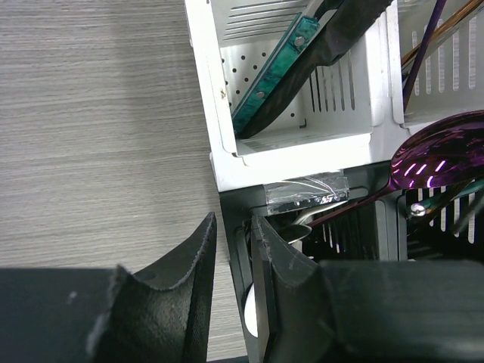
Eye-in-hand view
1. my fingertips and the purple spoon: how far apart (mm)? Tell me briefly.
Estimated at 101 millimeters.
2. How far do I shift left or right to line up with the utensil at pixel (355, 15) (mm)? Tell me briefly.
Estimate: 62 millimeters to the right.
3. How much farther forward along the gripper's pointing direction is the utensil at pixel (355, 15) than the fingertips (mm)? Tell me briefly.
Close to 80 millimeters.
